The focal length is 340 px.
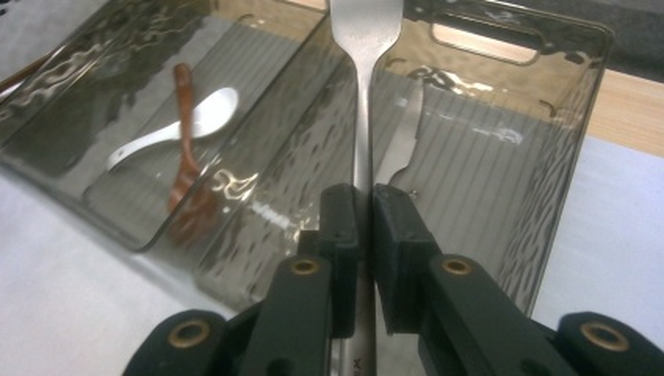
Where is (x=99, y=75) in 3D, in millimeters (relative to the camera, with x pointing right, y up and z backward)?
(-248, 120, -362)

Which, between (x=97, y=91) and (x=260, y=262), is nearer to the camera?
(x=260, y=262)

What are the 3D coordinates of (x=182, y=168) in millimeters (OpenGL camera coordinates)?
(-122, 16, -279)

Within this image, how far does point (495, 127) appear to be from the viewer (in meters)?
0.281

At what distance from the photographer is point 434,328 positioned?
6.8 cm

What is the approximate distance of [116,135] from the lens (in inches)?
12.78

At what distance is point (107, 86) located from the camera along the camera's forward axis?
353mm

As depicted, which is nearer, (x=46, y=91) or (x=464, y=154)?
(x=464, y=154)

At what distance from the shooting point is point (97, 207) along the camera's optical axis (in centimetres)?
29.4

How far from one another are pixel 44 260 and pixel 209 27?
0.902 ft

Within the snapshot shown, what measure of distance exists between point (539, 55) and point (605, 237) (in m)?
0.140

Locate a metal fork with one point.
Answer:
(364, 102)

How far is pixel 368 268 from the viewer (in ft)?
0.295

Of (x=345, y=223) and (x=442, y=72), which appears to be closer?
(x=345, y=223)

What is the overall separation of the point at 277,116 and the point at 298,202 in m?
0.068

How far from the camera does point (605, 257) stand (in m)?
0.231

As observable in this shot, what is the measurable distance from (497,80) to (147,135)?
309 mm

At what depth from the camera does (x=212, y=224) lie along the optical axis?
23.4 centimetres
